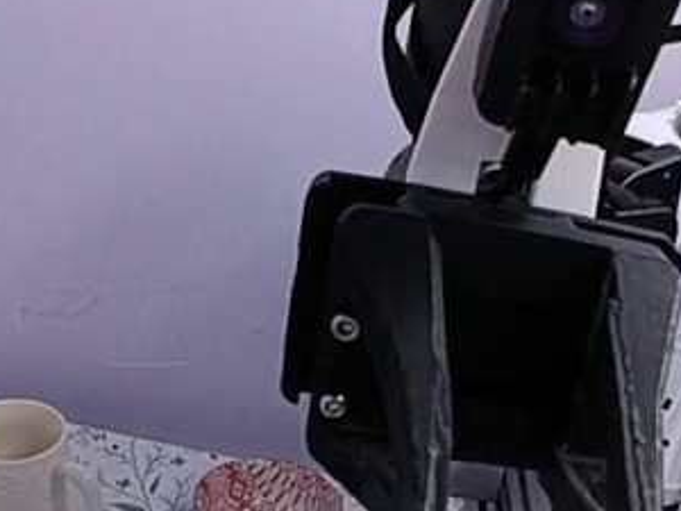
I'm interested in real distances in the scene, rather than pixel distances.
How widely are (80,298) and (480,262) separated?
2.146 ft

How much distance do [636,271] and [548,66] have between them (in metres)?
0.05

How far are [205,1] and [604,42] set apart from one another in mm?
561

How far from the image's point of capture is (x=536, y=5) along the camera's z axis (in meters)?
0.15

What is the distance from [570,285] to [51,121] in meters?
0.64

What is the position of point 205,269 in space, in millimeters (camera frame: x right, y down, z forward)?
(-129, 12, 737)

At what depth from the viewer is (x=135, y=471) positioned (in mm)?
676

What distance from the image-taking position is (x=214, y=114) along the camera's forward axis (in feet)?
2.26

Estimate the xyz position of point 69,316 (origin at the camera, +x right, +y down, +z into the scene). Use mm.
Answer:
(-282, 57, 770)

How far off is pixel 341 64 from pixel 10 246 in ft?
1.26

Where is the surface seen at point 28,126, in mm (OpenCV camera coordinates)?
(-305, -131, 713)

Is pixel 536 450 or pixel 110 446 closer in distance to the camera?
pixel 536 450

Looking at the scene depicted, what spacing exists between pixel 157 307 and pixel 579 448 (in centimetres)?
62.6

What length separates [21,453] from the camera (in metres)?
0.59

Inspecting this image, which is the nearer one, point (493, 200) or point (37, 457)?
point (493, 200)

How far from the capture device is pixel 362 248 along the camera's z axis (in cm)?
16.6

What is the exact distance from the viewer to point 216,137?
0.70 meters

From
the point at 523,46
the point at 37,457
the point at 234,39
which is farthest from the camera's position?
the point at 234,39

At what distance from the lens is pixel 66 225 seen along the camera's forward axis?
0.74 meters

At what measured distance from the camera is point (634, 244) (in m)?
0.19

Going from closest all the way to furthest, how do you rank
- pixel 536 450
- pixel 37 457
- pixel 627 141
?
pixel 536 450
pixel 627 141
pixel 37 457

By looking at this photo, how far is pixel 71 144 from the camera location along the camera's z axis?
71.3 cm
